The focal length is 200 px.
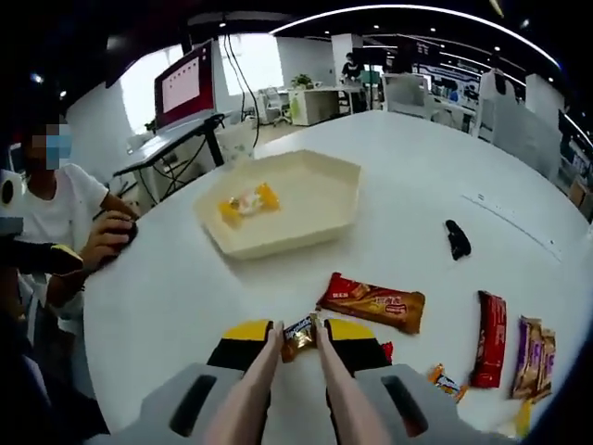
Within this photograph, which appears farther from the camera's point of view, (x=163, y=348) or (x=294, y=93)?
(x=294, y=93)

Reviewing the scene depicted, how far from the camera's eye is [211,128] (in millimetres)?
420

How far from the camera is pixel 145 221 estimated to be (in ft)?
0.962

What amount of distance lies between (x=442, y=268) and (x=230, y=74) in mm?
5093

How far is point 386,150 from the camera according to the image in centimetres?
36.1

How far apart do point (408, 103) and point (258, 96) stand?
351.2cm

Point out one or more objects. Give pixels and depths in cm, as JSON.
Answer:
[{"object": "table", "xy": [148, 298], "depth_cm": 16.7}, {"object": "small wrapped candy", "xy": [298, 335], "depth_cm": 12.2}]

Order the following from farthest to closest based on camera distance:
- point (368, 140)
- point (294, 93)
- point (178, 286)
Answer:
point (294, 93), point (368, 140), point (178, 286)

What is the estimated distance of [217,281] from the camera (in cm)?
17.8

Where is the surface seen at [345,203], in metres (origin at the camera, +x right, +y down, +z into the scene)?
(0.055, -0.031, 0.231)

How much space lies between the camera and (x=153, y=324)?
14.3 cm

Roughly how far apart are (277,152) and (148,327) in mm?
401

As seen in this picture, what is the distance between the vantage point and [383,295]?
133 millimetres

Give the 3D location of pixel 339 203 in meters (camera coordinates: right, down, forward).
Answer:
(0.049, -0.031, 0.234)

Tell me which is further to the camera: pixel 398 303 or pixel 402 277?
pixel 402 277

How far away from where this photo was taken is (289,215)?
0.232 metres

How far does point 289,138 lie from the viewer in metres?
0.481

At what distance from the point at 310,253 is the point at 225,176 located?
183 mm
